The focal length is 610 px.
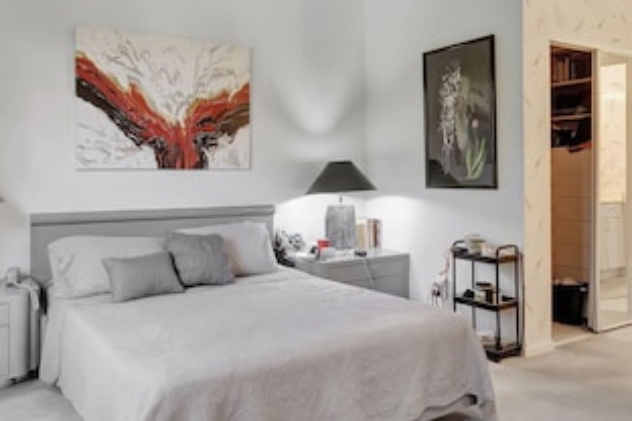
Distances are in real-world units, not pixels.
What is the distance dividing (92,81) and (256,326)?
2.24m

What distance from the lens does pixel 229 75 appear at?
457 centimetres

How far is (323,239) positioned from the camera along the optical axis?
4.98 metres

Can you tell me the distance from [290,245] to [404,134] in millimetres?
1296

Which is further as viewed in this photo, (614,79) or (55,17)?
(614,79)

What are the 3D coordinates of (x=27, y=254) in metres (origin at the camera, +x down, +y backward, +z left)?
(0.27, -3.90, 1.84)

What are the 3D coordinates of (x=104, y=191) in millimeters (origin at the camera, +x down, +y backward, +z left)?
(-139, -4149, 1441)

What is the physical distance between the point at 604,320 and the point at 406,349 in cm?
283

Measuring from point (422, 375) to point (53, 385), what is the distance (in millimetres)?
2073

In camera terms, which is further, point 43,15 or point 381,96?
point 381,96

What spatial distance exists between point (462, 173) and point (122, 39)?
2575 mm

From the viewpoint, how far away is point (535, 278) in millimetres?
4087

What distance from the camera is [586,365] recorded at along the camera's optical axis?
394 cm

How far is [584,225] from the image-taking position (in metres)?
4.97

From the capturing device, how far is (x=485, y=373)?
298cm

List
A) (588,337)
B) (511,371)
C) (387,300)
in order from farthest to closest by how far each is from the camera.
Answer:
(588,337) > (511,371) > (387,300)

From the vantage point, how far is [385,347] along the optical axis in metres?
2.71

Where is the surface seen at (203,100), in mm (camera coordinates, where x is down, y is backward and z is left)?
(-823, -4458, 829)

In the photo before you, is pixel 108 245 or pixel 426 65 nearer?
pixel 108 245

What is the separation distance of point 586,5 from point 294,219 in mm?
2741

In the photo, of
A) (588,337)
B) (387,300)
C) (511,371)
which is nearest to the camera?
(387,300)

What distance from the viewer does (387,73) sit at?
5085 millimetres

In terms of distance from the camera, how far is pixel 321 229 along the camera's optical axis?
16.8 feet
